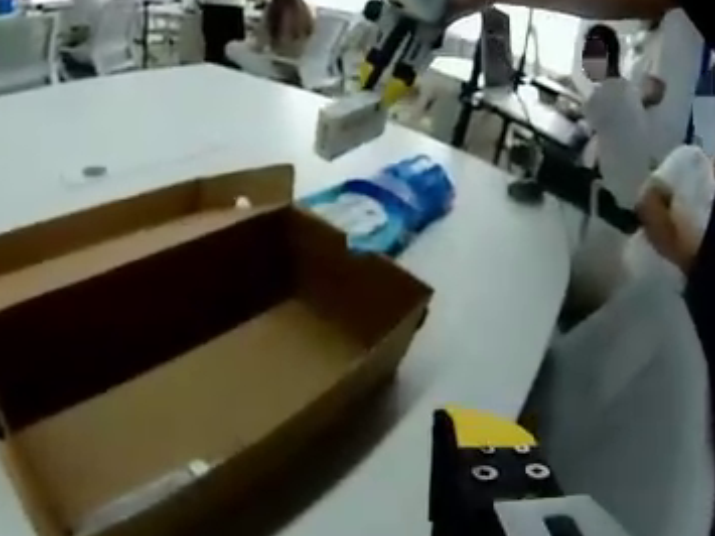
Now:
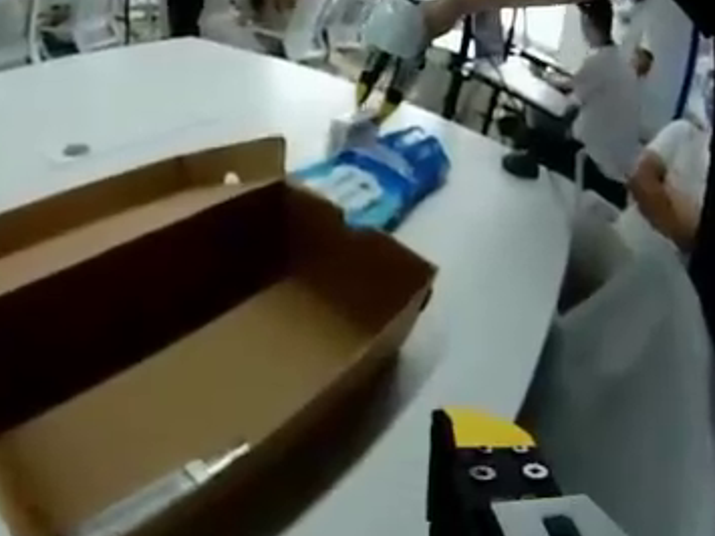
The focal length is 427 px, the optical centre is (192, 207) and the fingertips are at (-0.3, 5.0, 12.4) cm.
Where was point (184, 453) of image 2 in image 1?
[189, 452]
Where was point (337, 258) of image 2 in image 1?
[339, 280]
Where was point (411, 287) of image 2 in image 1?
[407, 306]
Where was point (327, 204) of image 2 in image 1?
[331, 229]
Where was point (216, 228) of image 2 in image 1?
[226, 248]
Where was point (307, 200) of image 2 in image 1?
[312, 224]
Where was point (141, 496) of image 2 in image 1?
[148, 487]
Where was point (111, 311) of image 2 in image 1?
[126, 320]
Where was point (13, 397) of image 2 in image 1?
[31, 394]
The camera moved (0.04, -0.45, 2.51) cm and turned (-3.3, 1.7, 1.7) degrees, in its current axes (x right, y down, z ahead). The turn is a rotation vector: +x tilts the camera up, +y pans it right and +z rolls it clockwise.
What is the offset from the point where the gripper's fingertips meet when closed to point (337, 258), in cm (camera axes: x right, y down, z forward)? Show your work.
Same point in image 1: (339, 280)
Lens distortion: too large to triangulate
Depth ≈ 33.7 cm
Right of the camera ≈ 12.0 cm
Down from the camera ≈ 4.2 cm
Offset = (right, down, depth) - fingertips = (12.0, 4.2, 33.7) - (-0.3, 5.0, 12.4) = (12.3, -0.8, 21.3) cm
Between the fingers? no
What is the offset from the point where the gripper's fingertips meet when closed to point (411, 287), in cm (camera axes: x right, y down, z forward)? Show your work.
Same point in image 1: (407, 306)
Lens distortion: too large to triangulate
Depth ≈ 28.4 cm
Right of the camera ≈ 16.3 cm
Down from the camera ≈ 5.9 cm
Offset = (right, down, depth) - fingertips = (16.3, 5.9, 28.4) - (-0.3, 5.0, 12.4) = (16.6, 0.9, 16.0) cm
Between the fingers? no
